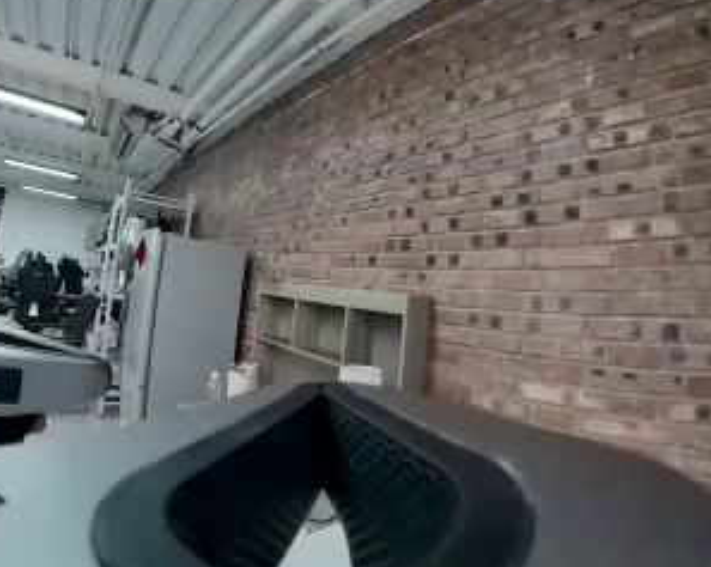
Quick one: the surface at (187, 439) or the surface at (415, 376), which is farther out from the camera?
The surface at (415, 376).
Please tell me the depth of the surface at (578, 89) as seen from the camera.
Around 84cm.
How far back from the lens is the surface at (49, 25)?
Around 162cm.
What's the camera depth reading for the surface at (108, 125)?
Around 328cm.
